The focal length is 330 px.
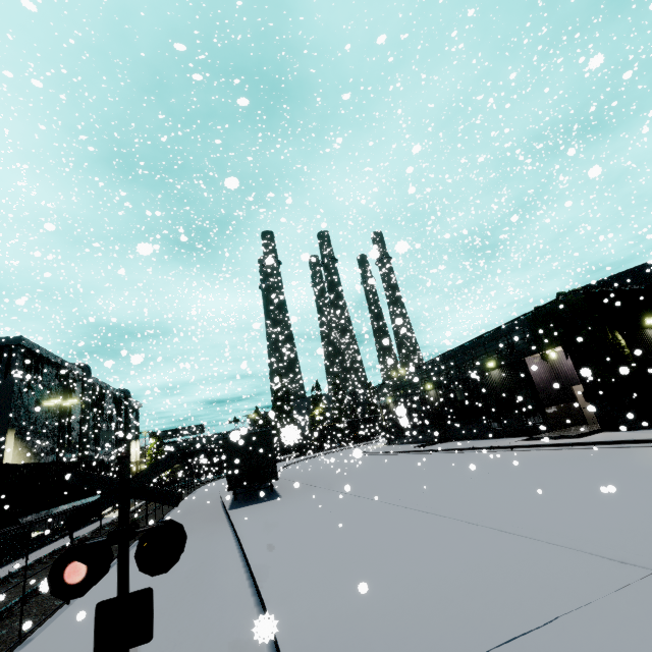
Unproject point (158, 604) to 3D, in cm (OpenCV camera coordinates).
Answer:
(-381, 633, 740)

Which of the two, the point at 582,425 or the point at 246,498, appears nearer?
the point at 246,498

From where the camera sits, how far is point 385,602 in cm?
509

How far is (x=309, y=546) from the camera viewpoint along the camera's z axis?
8.53 m

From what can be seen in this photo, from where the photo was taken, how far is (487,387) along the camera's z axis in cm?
2616

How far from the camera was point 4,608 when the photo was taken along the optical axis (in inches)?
304

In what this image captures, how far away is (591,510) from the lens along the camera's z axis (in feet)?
26.0

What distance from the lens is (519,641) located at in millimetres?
3736

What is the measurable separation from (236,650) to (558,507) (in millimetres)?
8235

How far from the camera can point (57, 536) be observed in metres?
18.3

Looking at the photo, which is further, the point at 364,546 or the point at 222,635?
the point at 364,546

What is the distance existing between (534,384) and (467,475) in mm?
10724

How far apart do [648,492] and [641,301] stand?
1734 cm

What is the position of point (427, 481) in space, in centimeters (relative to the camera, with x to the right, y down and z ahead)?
(484, 742, 1557)

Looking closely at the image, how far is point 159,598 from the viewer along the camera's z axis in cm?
771

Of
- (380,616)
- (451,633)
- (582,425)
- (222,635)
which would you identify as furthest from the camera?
(582,425)

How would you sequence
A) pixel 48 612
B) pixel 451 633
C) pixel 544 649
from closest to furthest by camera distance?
pixel 544 649 → pixel 451 633 → pixel 48 612

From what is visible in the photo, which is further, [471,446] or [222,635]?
[471,446]

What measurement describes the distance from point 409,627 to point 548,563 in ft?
8.78

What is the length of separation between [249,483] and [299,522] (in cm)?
691

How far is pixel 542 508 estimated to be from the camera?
28.6 ft

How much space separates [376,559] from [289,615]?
227cm

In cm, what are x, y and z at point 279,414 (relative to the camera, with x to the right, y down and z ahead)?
(-1134, 2156, 7975)
